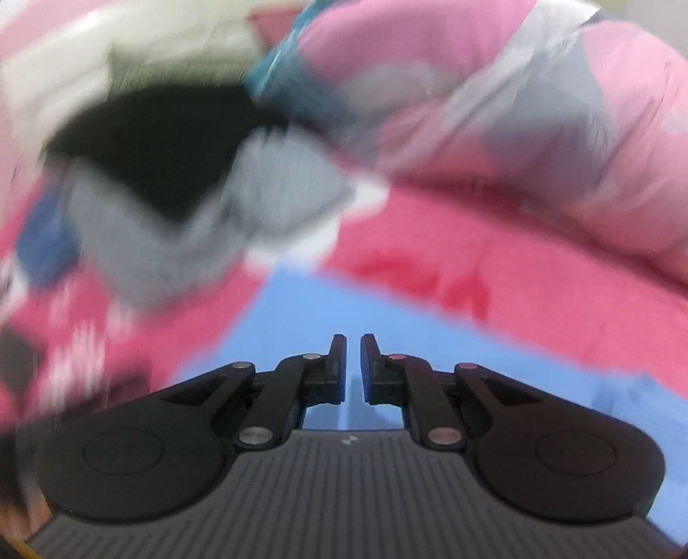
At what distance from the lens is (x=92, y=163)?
208 millimetres

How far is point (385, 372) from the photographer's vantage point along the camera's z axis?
3.78 inches

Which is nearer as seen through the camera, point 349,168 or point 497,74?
point 497,74

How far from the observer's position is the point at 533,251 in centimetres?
28.2

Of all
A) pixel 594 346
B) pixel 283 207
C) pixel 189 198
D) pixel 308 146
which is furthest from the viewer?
pixel 308 146

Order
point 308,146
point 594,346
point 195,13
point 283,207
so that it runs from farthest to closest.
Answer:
point 195,13, point 308,146, point 283,207, point 594,346

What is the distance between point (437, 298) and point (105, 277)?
0.966 ft

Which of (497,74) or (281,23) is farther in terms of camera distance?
(281,23)

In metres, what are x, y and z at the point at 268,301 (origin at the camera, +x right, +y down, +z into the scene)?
(-0.069, 0.027, 0.268)

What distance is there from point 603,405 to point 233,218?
14.21 inches

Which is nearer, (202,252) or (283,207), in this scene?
(202,252)

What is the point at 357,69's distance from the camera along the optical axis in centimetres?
32.3

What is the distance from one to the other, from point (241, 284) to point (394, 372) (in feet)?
0.724

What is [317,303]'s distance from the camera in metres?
0.262

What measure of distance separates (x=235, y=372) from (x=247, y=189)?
255 mm

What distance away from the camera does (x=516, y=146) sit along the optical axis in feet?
0.820

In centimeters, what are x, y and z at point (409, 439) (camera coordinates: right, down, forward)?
(1.2, 3.4, 5.7)

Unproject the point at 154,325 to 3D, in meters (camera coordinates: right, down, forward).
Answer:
(-0.176, 0.051, 0.250)

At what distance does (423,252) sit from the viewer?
29.7 centimetres

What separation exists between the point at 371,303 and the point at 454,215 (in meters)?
0.150

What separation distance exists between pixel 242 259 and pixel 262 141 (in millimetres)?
137

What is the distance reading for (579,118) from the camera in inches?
7.65

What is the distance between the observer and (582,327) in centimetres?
21.5
